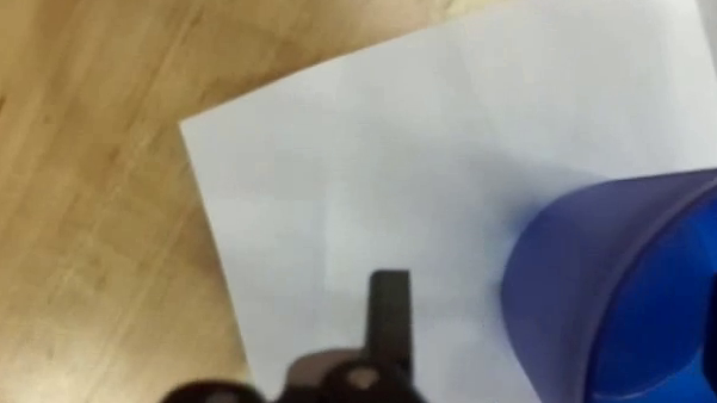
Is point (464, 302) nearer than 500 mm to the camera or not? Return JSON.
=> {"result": true}
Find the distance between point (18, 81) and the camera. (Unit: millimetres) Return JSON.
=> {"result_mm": 227}
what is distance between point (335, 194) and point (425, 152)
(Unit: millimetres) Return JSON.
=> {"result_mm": 26}
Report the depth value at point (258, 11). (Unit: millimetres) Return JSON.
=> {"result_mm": 229}
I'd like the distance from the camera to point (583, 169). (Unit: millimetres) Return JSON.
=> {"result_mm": 230}
